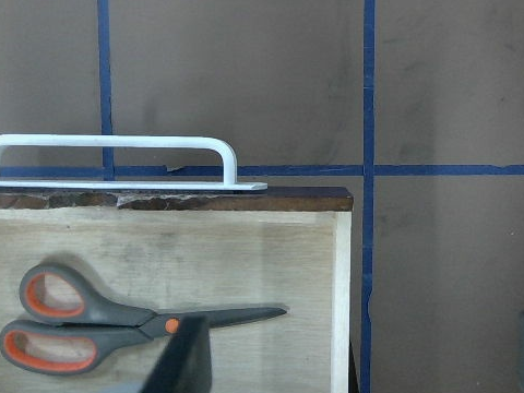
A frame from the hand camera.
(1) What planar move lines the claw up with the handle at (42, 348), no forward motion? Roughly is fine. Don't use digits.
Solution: two hundred fifteen millimetres left; one hundred eleven millimetres down
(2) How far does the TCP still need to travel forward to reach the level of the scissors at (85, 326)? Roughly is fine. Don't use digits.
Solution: one hundred ninety-four millimetres
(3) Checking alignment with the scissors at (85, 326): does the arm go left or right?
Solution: left
